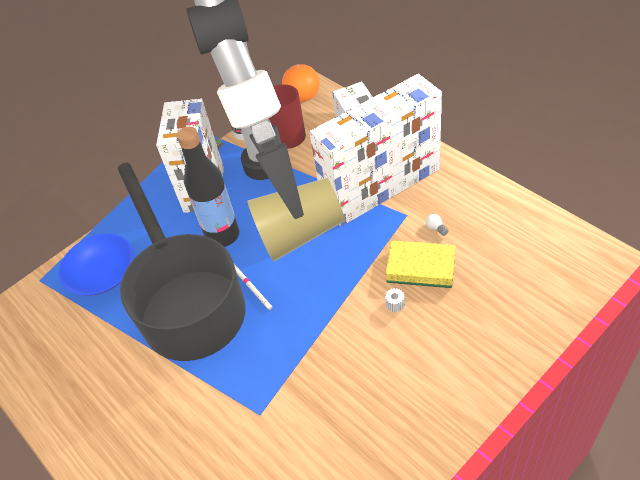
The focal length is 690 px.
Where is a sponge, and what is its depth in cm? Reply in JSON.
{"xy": [420, 264], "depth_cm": 106.6}
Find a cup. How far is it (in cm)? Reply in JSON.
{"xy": [301, 229], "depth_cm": 90.0}
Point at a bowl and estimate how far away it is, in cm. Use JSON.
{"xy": [95, 264], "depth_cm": 116.8}
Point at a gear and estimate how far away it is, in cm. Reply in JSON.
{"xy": [395, 300], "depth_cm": 103.5}
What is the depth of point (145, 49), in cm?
281.3
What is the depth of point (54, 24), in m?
3.009
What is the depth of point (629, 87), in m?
2.351
